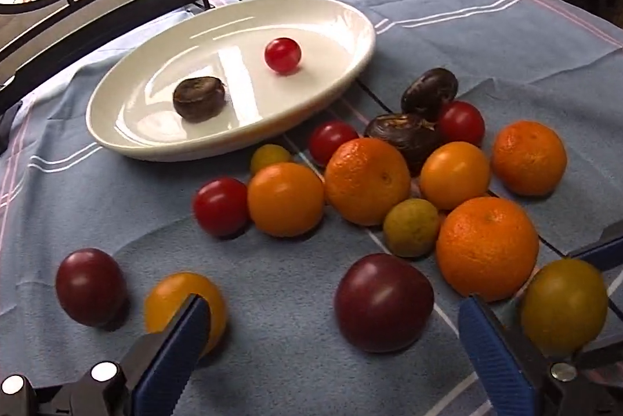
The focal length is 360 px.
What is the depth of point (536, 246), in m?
0.133
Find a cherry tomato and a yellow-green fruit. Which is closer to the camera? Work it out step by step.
Cherry tomato: at (221, 204), depth ≈ 17.5 cm
Yellow-green fruit: at (565, 301), depth ≈ 10.4 cm
Depths: 10.4 < 17.5
Answer: yellow-green fruit
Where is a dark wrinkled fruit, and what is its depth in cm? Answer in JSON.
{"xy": [437, 86], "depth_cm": 20.4}
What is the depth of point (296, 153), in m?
0.227
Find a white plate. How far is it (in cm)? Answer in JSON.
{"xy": [134, 117], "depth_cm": 26.5}
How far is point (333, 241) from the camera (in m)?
0.178
